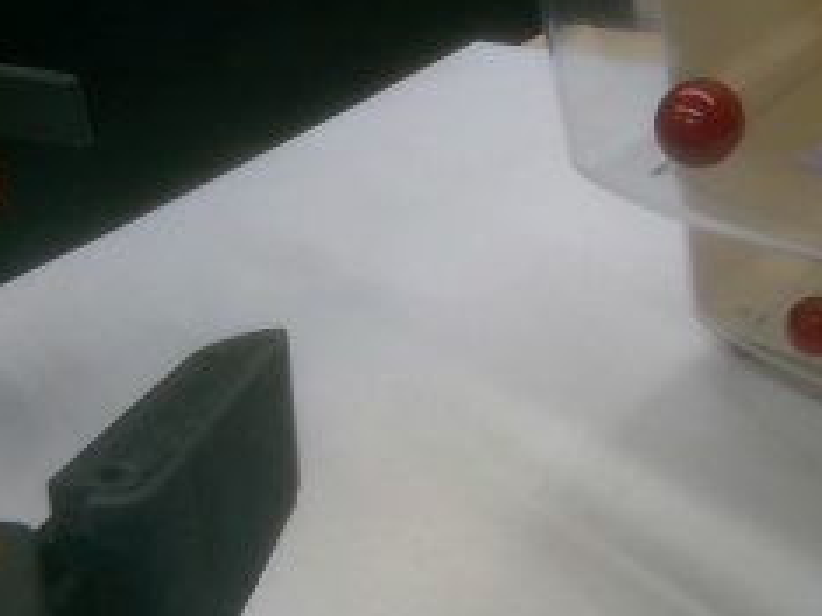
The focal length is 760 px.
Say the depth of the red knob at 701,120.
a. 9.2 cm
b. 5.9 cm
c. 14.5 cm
c.
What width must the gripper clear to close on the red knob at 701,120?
1.7 cm
